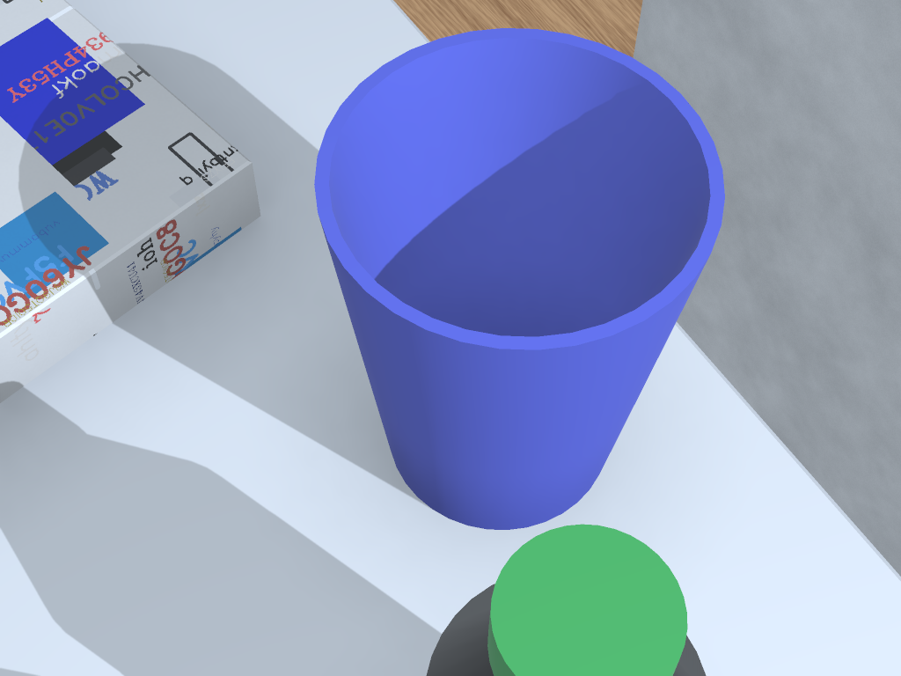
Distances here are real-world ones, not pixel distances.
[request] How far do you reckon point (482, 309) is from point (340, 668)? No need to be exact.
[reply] 10 cm
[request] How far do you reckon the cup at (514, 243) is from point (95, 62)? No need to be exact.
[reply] 14 cm
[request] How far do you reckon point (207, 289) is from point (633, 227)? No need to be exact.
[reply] 13 cm
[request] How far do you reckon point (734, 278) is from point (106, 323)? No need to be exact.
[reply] 72 cm
